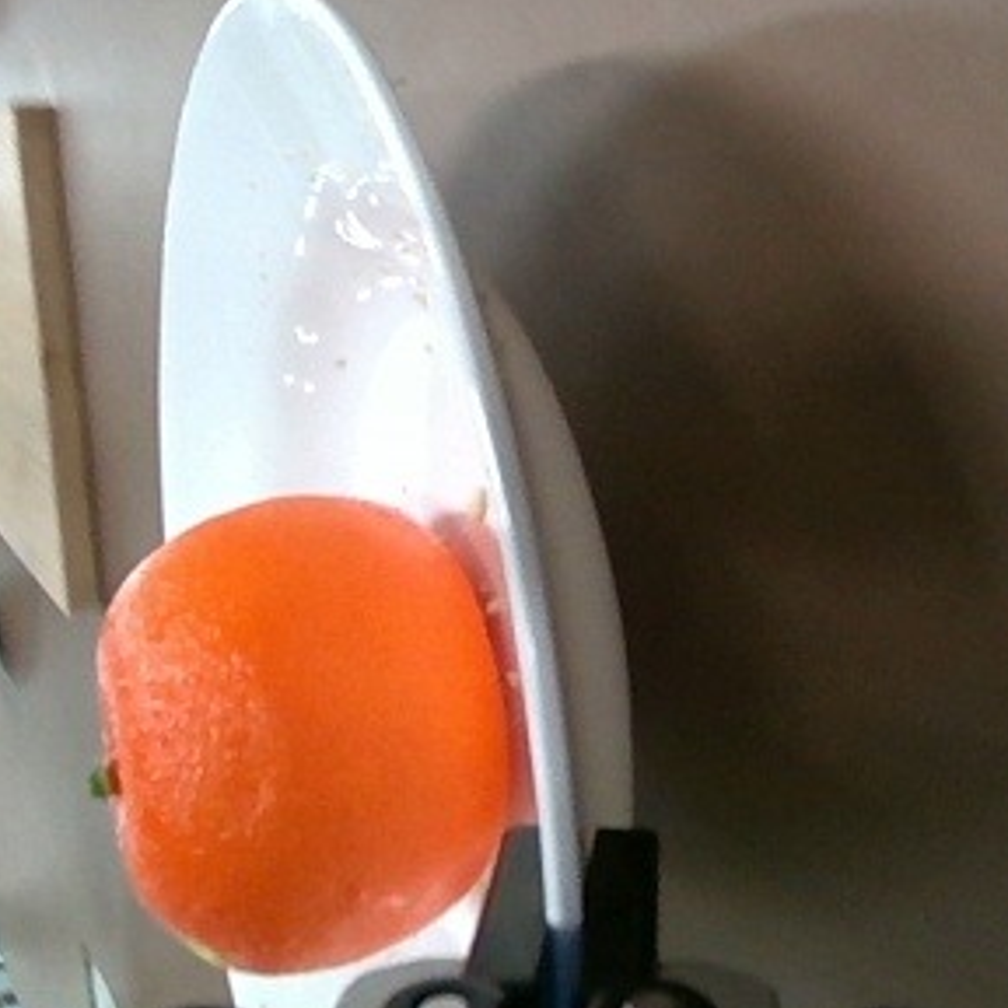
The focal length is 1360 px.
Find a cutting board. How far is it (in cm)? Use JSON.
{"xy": [26, 467], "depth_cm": 68.6}
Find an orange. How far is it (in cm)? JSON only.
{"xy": [306, 729], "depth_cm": 18.2}
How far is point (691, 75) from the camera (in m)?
0.210
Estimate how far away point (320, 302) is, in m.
0.257
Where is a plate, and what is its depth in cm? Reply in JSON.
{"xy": [337, 362], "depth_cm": 25.9}
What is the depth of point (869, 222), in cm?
18.1
